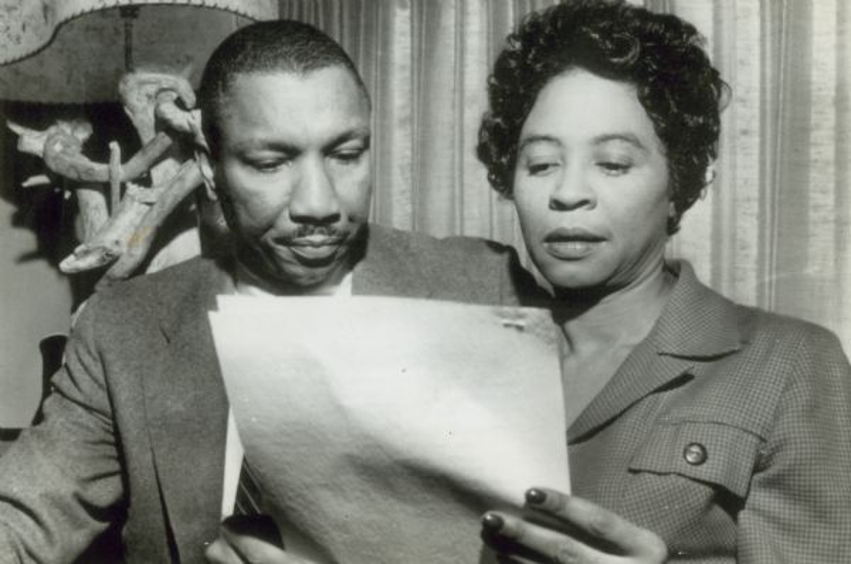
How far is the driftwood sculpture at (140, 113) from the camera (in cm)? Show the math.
Opposite edges: (147, 68), (147, 272)
Physical size ≈ 22.7 cm
Size in pixels = 272 - 68 = 204 px
Focal length ≈ 1860 px
Depth = focal length * physical size / size in pixels = 1860 * 22.7 / 204 = 207.0 cm
